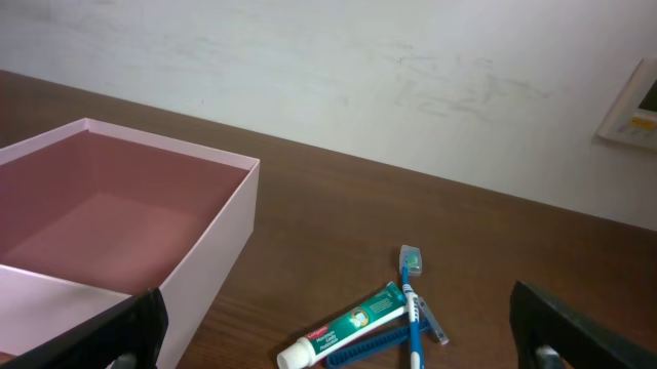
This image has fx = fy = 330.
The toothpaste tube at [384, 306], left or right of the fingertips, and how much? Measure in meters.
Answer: Lining my fingers up with the toothpaste tube at [384, 306] takes a sideways move of 0.054m to the right.
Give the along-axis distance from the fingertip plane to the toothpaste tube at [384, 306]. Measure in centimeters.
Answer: For the fingertips to be even with the toothpaste tube at [384, 306], the arm must advance 16.2cm.
